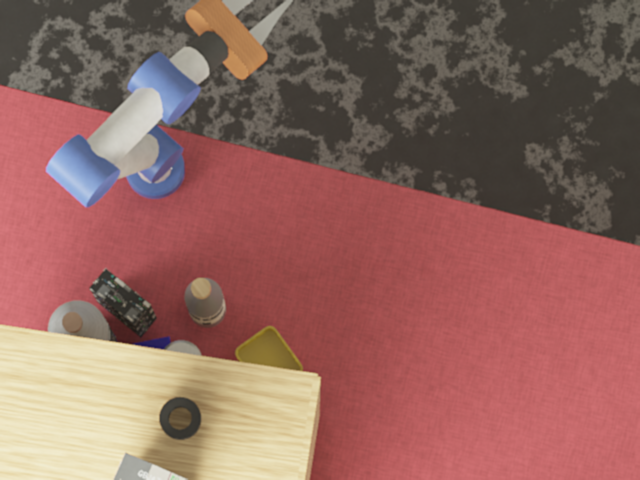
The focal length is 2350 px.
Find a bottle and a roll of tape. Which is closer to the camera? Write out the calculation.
Bottle: pixel (205, 302), depth ≈ 363.9 cm
Roll of tape: pixel (180, 404), depth ≈ 322.9 cm
Comparison: 322.9 < 363.9
Closer: roll of tape
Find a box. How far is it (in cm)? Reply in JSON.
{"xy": [123, 302], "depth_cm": 365.9}
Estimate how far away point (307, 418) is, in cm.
324.5
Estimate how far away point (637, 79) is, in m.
4.68
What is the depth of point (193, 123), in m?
4.66
